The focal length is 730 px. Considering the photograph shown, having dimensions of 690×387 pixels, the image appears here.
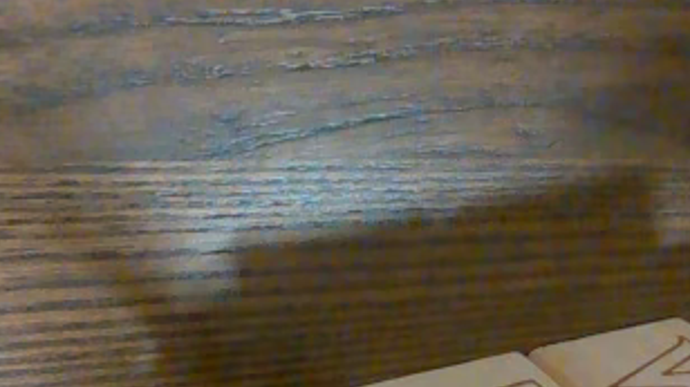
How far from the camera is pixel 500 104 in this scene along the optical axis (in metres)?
0.091

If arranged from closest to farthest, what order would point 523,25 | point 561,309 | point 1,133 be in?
point 1,133
point 523,25
point 561,309

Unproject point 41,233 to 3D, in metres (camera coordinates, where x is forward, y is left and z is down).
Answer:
(0.072, 0.031, 0.004)

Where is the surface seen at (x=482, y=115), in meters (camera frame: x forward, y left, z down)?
(0.090, -0.016, -0.009)

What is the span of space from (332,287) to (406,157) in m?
0.018

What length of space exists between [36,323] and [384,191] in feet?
0.138

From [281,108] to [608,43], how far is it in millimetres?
43

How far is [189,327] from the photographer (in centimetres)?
8.3

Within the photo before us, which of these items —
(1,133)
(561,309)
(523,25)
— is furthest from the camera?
(561,309)

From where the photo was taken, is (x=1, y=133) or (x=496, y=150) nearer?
(x=1, y=133)

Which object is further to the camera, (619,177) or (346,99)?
(619,177)

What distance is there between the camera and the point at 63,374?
0.256ft

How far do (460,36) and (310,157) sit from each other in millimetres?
21

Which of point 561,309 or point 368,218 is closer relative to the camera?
point 368,218

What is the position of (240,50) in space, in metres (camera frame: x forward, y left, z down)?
(0.075, 0.011, -0.014)

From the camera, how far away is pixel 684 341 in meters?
0.114

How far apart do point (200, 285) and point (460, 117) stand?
3.6cm

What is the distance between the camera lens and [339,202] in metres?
0.086

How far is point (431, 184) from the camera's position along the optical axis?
0.090 meters

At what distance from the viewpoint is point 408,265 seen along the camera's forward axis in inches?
3.68

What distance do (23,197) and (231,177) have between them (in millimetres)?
22

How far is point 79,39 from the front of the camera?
0.067 meters

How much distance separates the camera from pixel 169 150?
0.075 m
